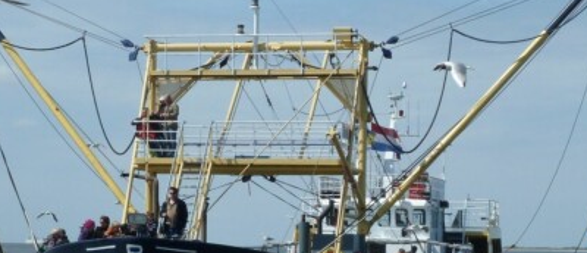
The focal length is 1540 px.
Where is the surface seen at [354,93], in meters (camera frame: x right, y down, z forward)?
(1.18, -0.64, 29.79)

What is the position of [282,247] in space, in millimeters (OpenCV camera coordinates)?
(-229, 2517, 31993)

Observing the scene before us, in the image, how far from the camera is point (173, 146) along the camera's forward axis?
95.7 ft

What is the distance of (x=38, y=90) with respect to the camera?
102 ft

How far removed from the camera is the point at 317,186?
33512mm

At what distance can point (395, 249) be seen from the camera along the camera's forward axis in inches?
1477

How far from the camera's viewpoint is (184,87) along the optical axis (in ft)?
98.0

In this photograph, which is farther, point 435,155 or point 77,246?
point 435,155

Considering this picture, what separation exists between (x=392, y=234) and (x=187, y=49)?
10158mm

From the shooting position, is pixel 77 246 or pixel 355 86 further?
pixel 355 86

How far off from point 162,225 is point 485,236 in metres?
17.6

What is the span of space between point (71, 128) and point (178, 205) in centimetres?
487

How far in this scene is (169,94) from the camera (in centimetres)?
2984

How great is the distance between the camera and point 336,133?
1105 inches

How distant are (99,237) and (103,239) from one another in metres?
1.89

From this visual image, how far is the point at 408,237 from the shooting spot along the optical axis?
3714cm

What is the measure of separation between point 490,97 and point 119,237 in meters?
10.1

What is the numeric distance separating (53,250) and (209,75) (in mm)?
5352

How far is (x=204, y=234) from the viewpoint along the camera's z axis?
28085mm

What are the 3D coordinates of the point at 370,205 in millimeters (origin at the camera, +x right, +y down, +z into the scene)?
(1500, 1529, 29972)

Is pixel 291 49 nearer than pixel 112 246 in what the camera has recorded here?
No
